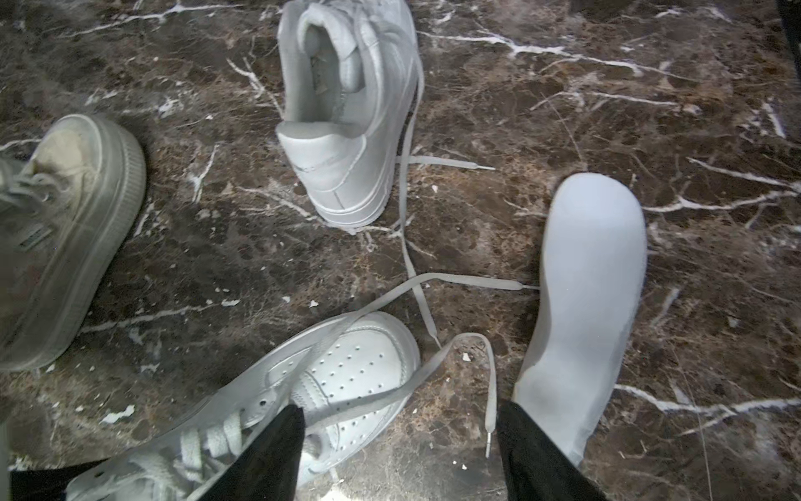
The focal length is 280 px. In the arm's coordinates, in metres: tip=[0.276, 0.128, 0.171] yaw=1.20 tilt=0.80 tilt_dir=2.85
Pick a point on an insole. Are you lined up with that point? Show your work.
Insole: pixel (585, 303)
Spot straight below the gripper: (410, 389)
Offset right in the image ≈ 0.139 m
Offset up in the image ≈ 0.058 m
Image right, in the arm's axes = (cos(yaw), sin(yaw)) = (cos(1.20), sin(1.20)) = (0.362, 0.932)
Image up, in the arm's axes = (-sin(yaw), cos(yaw)) = (-0.932, 0.362)
Move = offset right × image right + offset up × image up = 0.139 × (0.362, 0.932) + 0.058 × (-0.932, 0.362) = (-0.004, 0.151) m
Goal = tip + move = (0.276, 0.128) + (-0.004, 0.151) = (0.272, 0.279) m
Distance to move = √((-0.004)² + 0.151²) = 0.151 m
Lined up (within 0.02 m)? 0.151 ≥ 0.02, so no
